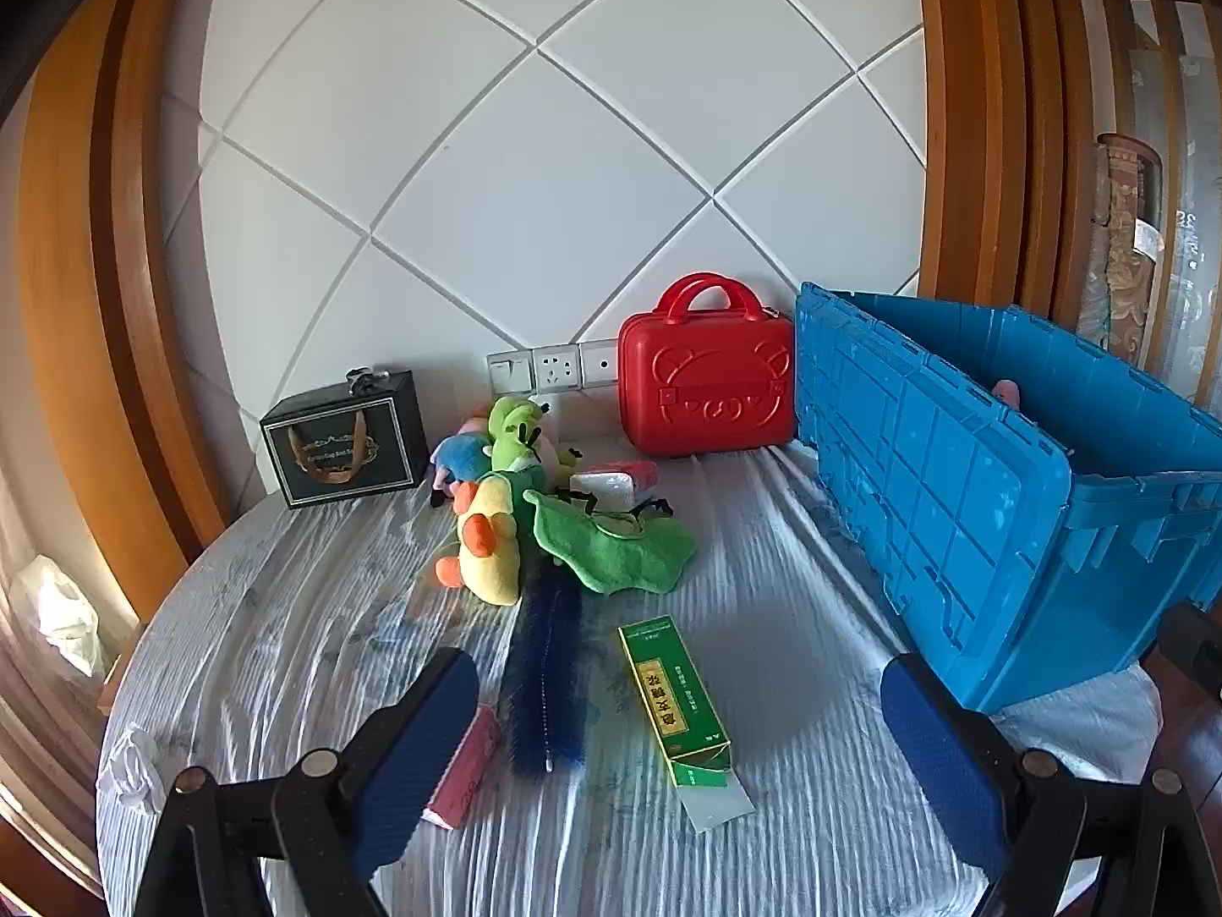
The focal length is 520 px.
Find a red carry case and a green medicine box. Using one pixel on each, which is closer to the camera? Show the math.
Red carry case: pixel (707, 381), depth ~ 80.0 cm
Green medicine box: pixel (687, 728), depth ~ 39.3 cm
Comparison: 39.3 < 80.0
Closer: green medicine box
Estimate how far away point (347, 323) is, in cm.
74.4
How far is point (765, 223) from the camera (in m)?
0.843
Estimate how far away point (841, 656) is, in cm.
51.6
